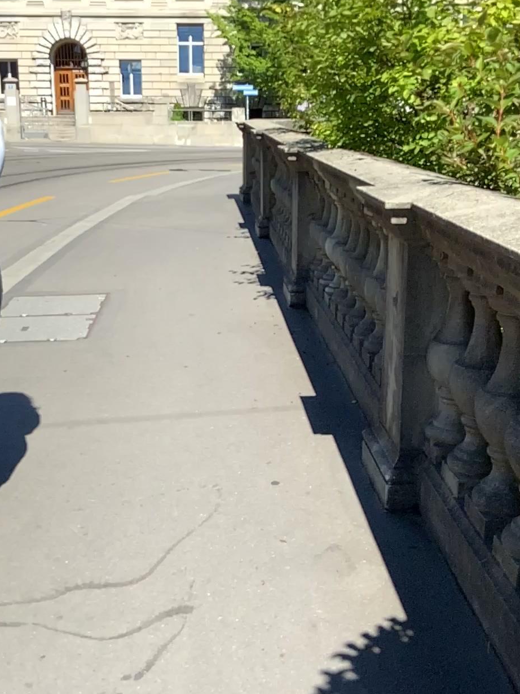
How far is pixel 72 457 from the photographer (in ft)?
11.8

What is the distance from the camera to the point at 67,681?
218 centimetres

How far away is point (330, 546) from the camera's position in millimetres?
2827

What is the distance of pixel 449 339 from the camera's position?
2894mm

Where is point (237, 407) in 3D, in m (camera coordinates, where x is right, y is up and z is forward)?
(-0.10, -0.28, 4.13)

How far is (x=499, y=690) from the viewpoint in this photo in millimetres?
2113

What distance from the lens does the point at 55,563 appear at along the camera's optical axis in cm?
274

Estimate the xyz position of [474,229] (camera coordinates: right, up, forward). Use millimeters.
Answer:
(516, 283, 2179)

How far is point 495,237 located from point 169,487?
5.56 feet

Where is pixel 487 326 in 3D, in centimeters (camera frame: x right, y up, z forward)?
(66, 6, 262)

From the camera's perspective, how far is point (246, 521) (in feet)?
9.86

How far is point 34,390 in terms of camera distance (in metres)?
4.45

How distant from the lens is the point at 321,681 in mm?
2160

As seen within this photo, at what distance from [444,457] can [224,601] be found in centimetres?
86
